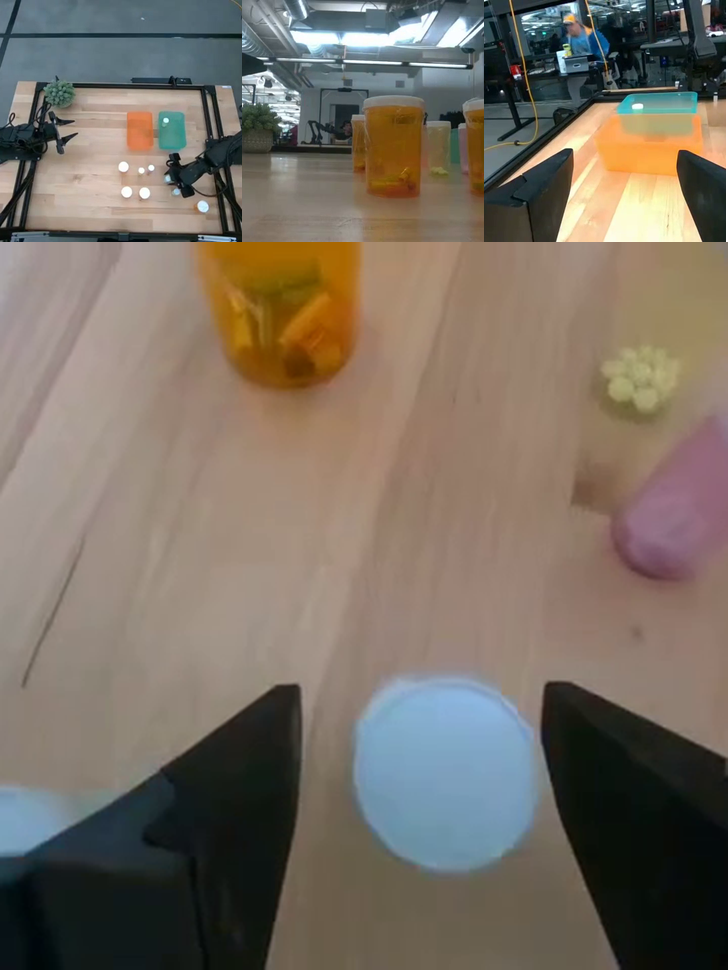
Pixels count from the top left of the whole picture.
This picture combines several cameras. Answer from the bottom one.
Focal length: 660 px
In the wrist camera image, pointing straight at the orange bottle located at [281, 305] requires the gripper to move up.
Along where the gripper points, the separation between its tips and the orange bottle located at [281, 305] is 6.4cm.
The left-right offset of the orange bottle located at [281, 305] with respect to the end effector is 3.0cm left.
